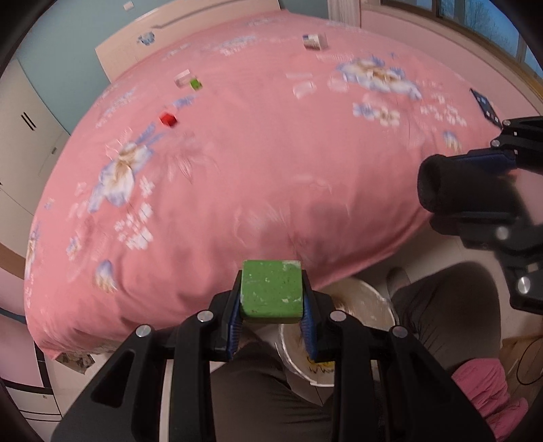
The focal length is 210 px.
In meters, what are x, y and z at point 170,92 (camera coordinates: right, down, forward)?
(-0.302, -0.389, 0.462)

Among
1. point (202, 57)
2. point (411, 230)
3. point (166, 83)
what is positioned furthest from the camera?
point (202, 57)

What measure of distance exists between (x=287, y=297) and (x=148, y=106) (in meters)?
0.641

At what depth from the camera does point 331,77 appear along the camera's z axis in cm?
34.0

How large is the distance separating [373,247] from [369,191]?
92mm

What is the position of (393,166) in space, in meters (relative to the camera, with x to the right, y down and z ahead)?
(0.158, -0.079, 0.235)

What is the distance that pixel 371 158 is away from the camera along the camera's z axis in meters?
0.239

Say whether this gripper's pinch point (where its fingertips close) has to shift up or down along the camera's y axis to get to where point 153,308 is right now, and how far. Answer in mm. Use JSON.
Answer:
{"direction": "down", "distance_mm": 78}

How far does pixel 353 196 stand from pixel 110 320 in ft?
1.291

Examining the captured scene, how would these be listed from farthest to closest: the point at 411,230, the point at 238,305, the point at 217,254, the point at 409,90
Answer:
the point at 409,90 → the point at 411,230 → the point at 217,254 → the point at 238,305

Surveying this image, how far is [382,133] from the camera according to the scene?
25.0 centimetres

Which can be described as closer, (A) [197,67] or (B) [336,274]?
(B) [336,274]

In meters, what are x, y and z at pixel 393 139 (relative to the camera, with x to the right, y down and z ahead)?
(0.171, -0.123, 0.244)

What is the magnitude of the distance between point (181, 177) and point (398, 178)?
29.9cm

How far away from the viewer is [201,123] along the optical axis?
0.338 m

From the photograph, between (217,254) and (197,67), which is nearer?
(217,254)

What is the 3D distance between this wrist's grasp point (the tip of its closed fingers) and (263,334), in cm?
61.3

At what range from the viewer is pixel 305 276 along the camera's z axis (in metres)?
0.104

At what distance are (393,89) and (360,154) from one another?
24.2 cm

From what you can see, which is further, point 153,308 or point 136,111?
point 136,111

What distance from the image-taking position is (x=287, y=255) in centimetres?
24.5

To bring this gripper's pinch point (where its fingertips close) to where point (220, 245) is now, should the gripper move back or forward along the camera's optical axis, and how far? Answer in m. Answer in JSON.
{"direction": "forward", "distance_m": 0.104}

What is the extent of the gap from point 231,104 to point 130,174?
236 mm

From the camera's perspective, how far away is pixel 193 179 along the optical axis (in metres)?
0.265

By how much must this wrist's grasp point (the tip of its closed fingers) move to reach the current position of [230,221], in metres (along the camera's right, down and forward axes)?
(-0.049, -0.040, 0.104)

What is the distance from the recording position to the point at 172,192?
0.856 feet

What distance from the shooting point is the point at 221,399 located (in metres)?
0.215
